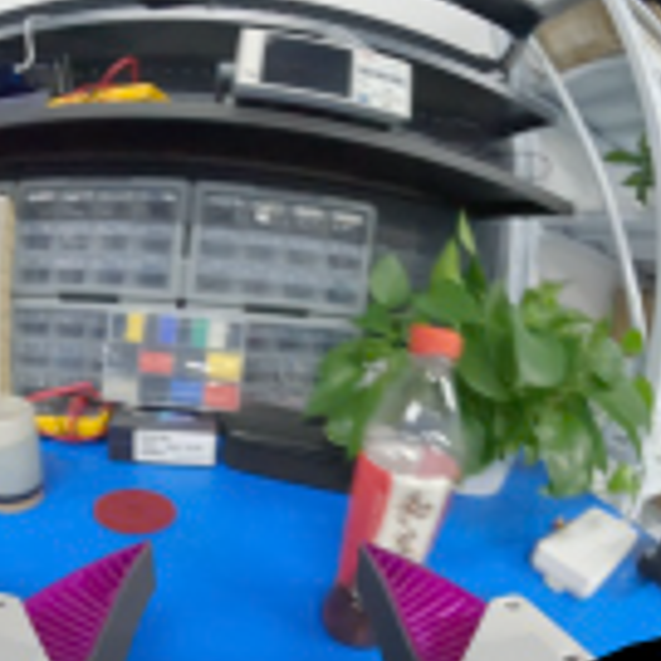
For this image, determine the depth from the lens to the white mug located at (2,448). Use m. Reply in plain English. It's roughly 0.302 m from the lens.
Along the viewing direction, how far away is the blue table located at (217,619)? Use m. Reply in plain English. About 0.254 m from the camera.
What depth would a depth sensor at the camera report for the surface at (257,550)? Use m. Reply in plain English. About 0.355 m.
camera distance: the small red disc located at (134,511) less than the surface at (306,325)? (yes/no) yes
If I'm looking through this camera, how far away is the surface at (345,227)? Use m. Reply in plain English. Its depth is about 0.658 m.
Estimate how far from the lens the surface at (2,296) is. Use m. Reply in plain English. 0.485 m.
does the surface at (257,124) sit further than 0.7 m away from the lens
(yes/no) no
